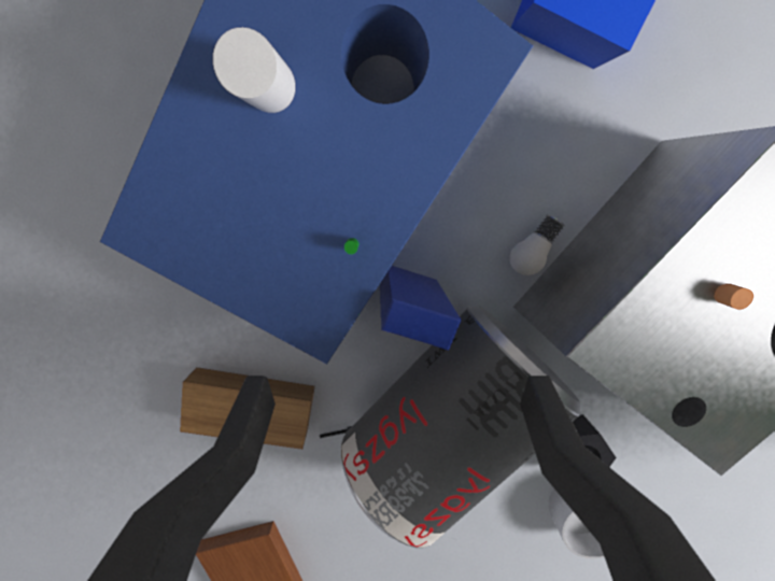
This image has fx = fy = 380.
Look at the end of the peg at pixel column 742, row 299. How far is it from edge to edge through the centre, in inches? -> 0.4
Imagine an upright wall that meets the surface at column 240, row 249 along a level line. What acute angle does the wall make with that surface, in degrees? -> 90
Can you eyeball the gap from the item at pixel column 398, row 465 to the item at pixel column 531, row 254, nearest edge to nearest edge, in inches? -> 1.1
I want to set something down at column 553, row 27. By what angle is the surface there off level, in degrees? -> 90
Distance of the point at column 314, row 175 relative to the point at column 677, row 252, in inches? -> 5.8
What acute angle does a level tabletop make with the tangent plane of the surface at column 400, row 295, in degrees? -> 90
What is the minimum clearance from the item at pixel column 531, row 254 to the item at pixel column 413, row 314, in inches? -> 1.6
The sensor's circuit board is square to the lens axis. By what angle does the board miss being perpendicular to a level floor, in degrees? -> 73
